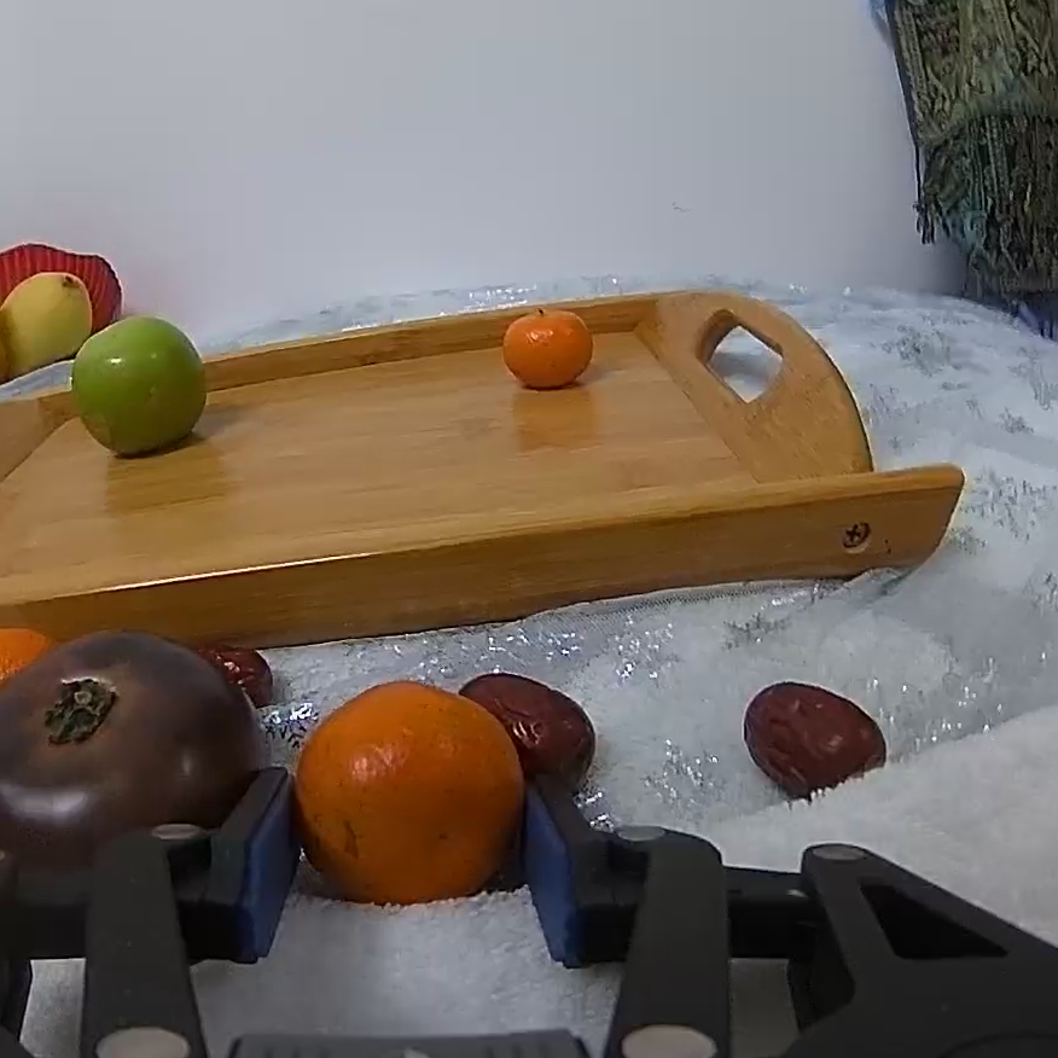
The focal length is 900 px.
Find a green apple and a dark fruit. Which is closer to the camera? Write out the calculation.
Green apple: at (134, 375), depth ≈ 34.9 cm
Dark fruit: at (115, 734), depth ≈ 15.3 cm
Depths: 15.3 < 34.9
Closer: dark fruit
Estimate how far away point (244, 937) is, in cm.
9.5
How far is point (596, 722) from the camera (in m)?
0.188
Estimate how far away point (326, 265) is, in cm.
76.0
